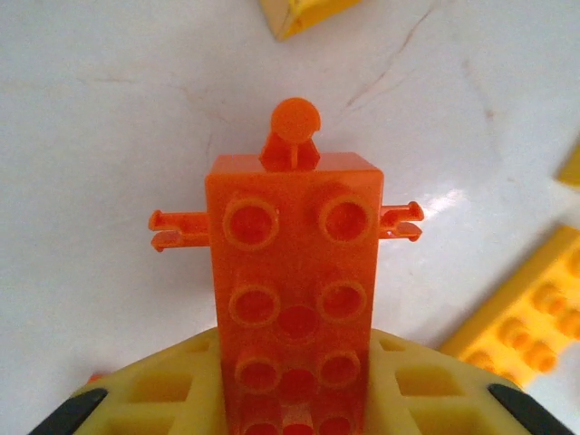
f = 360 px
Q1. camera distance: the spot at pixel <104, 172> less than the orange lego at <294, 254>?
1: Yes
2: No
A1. 2: No

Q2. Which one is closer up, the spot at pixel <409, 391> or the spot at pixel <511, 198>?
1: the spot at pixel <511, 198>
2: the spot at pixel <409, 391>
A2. 2: the spot at pixel <409, 391>

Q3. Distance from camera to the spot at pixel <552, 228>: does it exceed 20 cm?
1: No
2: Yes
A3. 1: No

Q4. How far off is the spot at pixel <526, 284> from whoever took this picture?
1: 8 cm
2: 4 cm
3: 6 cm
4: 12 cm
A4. 4: 12 cm

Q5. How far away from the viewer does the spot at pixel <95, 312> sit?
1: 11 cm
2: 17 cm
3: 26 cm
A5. 1: 11 cm

